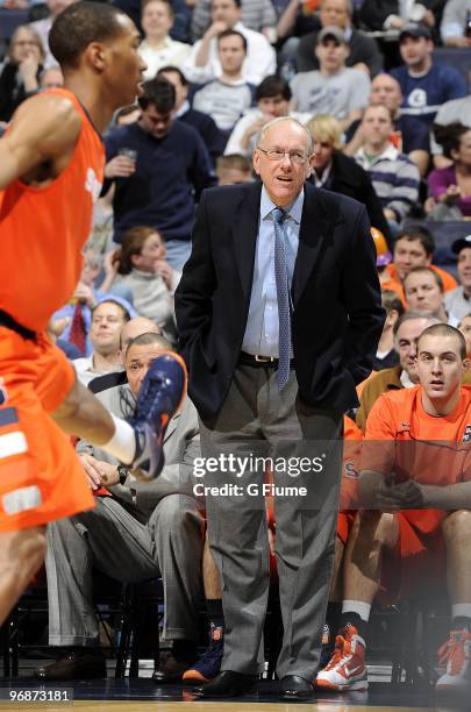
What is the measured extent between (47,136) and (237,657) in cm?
376

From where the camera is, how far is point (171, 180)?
1995 centimetres

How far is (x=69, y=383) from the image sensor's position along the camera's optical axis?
770 cm

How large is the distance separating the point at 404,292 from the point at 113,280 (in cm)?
271

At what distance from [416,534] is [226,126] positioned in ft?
40.9

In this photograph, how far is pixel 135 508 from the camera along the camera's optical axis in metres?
12.1

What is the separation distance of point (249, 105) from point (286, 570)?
13.6 meters

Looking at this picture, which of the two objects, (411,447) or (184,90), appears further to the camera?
(184,90)

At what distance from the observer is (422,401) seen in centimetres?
1203

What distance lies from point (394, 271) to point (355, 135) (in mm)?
3822

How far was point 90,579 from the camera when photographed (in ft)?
38.3

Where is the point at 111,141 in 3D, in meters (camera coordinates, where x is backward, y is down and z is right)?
(-19.92, -1.57, -0.91)

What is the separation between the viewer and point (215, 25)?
24.9m

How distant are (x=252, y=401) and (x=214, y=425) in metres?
0.19

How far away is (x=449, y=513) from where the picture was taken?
1117 centimetres

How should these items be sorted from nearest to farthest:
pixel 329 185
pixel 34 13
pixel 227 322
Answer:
pixel 227 322 < pixel 329 185 < pixel 34 13

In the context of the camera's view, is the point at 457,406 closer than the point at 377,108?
Yes

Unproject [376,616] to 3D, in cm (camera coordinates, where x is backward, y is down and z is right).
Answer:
(-1158, 110, 60)

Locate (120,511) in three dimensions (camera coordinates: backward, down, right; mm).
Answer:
(-11914, 678, -503)

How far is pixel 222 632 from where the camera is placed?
433 inches

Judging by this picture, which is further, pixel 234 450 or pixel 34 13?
pixel 34 13

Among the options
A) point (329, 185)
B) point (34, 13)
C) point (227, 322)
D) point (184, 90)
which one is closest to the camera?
point (227, 322)

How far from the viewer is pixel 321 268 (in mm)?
10641
